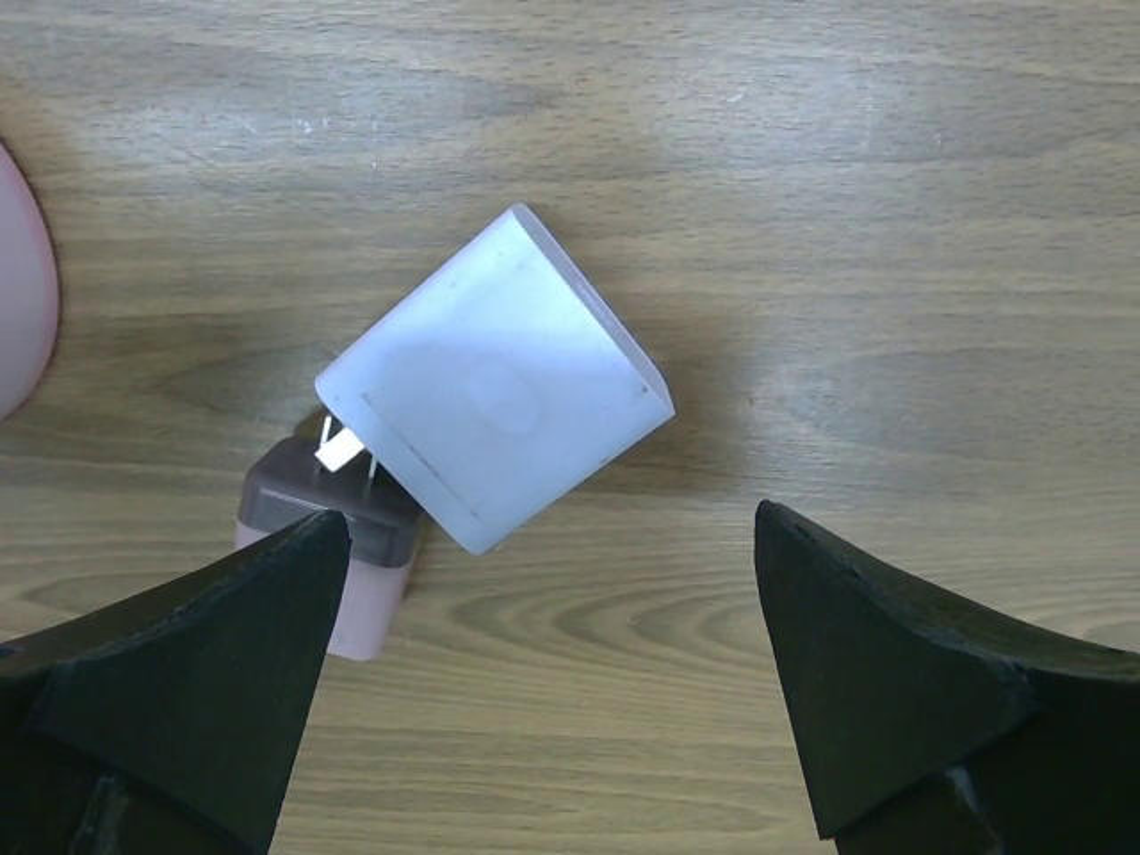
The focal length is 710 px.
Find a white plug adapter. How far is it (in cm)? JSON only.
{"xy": [501, 383], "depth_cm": 14.2}
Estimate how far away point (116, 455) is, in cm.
18.4
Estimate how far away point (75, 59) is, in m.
0.151
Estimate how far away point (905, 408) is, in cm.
17.6
